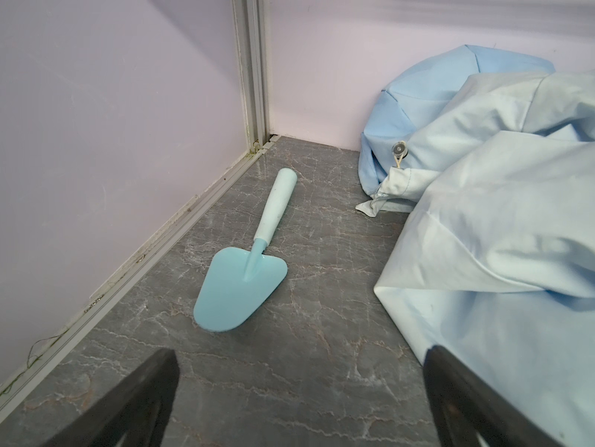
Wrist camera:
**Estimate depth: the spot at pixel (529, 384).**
About 147 millimeters

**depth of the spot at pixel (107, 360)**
About 190 millimeters

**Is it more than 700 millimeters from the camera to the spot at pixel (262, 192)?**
No

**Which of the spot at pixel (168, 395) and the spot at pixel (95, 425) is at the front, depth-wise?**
The spot at pixel (95, 425)

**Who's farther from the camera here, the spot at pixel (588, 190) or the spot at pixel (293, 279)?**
The spot at pixel (293, 279)

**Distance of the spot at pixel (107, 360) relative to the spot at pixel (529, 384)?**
About 282 millimeters

